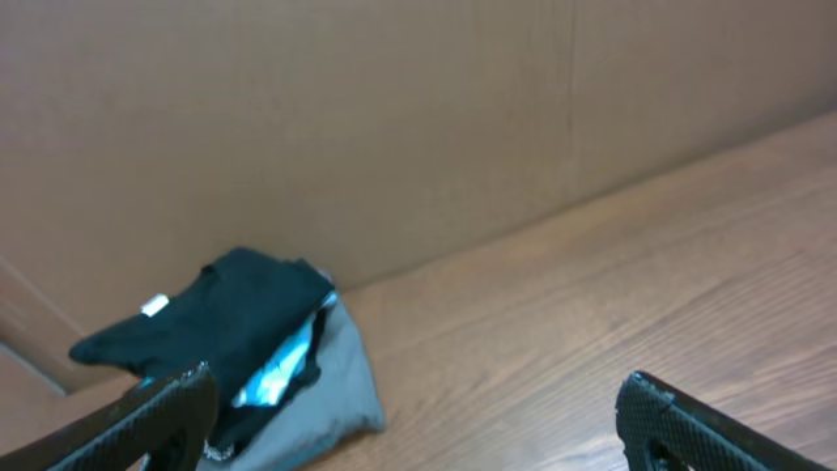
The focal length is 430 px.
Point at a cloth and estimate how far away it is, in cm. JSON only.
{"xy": [222, 326], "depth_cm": 46.0}
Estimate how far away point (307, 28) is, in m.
0.48
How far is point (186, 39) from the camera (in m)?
0.46
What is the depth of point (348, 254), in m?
0.68
